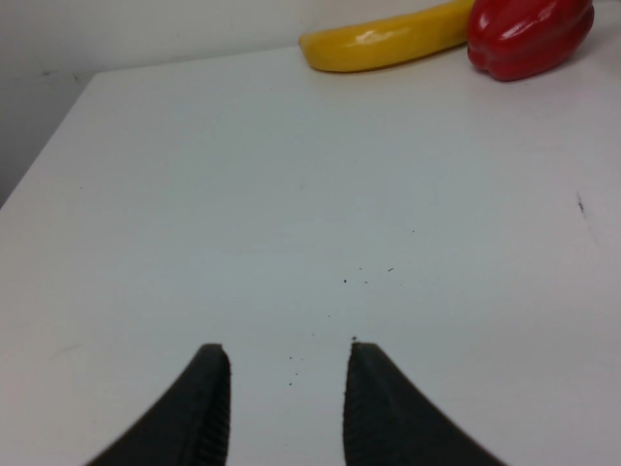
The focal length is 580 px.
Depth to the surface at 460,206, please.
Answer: 13.7 inches
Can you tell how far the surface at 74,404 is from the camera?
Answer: 11.0 inches
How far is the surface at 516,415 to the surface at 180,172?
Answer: 10.7 inches
